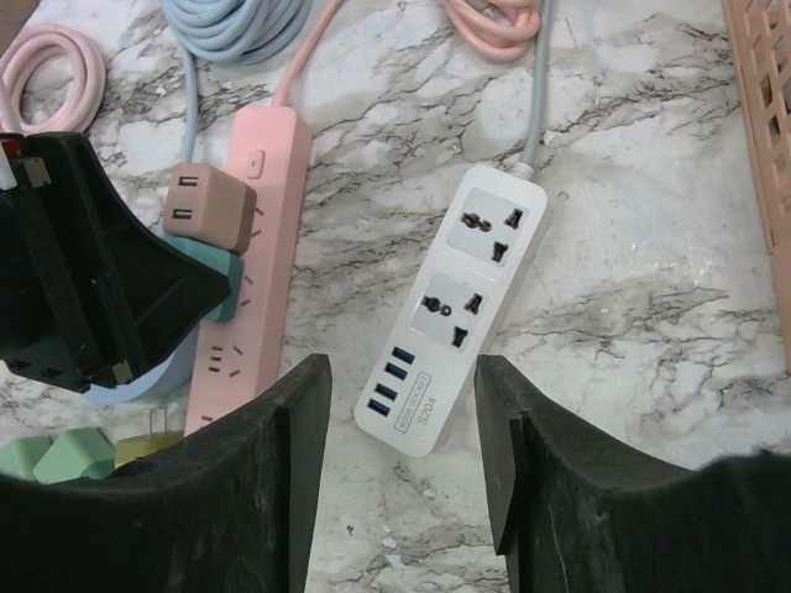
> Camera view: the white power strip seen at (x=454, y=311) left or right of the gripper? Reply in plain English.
The white power strip seen at (x=454, y=311)? right.
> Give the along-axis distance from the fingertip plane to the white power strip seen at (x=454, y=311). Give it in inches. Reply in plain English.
Around 3.8 inches to go.
